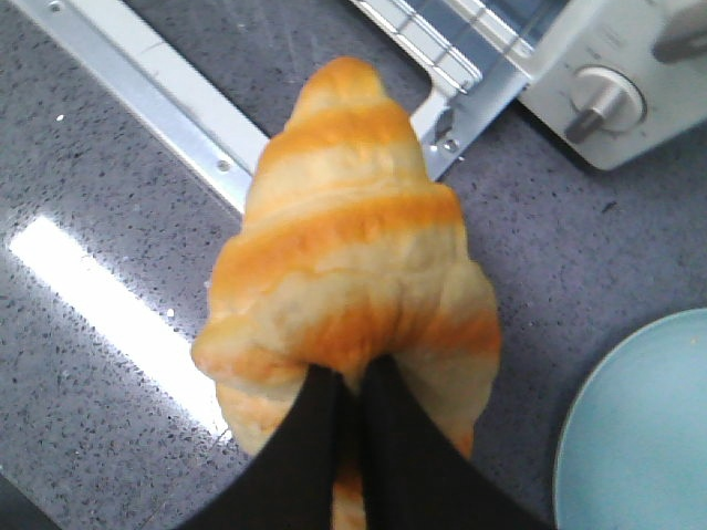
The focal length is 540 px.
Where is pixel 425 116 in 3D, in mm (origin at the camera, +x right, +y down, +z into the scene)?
(39, -81, 297)

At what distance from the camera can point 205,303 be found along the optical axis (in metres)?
0.302

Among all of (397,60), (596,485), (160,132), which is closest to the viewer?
(160,132)

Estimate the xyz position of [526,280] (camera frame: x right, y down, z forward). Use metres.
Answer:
(0.102, 0.009, 0.323)

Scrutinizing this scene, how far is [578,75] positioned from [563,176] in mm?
93

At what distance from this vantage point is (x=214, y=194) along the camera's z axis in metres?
0.299

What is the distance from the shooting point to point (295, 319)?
4.38 inches

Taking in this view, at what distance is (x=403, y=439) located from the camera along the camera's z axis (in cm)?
8.1

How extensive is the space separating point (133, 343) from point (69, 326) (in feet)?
0.114

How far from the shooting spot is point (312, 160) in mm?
124

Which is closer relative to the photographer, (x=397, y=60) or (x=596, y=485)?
(x=596, y=485)

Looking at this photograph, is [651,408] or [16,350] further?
[651,408]

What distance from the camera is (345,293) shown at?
111 mm

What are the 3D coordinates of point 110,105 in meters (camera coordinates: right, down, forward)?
(-0.141, -0.092, 0.316)

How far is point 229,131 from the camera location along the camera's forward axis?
0.292m

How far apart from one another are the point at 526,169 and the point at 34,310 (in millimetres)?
290

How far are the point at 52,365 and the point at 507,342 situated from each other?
0.249 m

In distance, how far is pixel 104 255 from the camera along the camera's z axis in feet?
0.987

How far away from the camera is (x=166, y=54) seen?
291 millimetres

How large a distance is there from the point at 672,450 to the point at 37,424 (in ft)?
1.135

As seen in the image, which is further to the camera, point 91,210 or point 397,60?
point 397,60

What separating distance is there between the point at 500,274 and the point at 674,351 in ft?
0.352

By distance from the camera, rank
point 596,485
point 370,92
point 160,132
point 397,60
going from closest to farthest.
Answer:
point 370,92 < point 160,132 < point 596,485 < point 397,60
